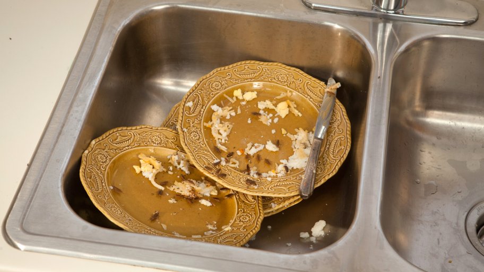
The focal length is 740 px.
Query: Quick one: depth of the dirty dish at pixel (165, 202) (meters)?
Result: 1.053 m
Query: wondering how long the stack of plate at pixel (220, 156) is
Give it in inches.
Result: 15.2 in
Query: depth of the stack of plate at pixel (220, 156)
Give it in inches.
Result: 42.8 in
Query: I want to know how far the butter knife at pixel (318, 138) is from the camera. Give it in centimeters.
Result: 107.4 cm
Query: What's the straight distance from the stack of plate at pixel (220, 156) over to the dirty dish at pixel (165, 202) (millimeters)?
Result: 105 mm
